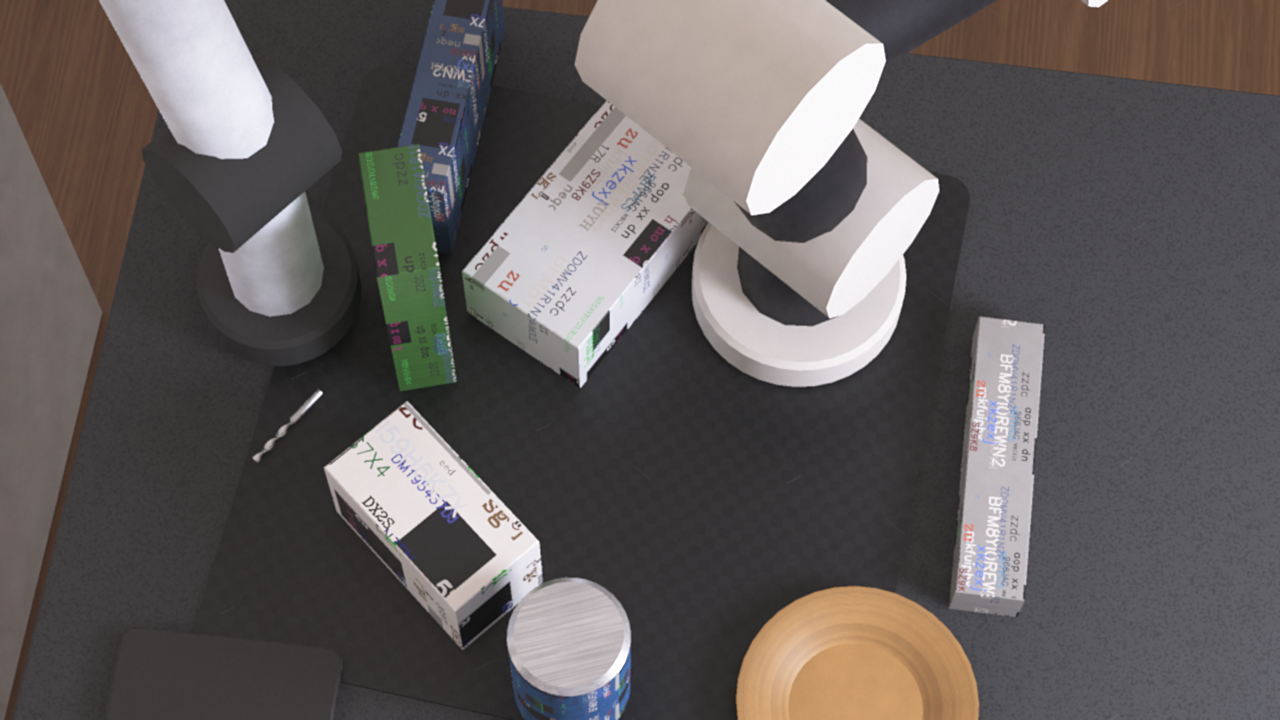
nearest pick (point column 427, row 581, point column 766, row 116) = point column 766, row 116
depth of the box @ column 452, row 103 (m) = 1.66
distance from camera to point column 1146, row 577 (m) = 1.63
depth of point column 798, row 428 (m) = 1.67
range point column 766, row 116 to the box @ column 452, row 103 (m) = 0.47
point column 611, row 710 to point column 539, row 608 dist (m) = 0.09
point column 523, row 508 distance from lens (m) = 1.64
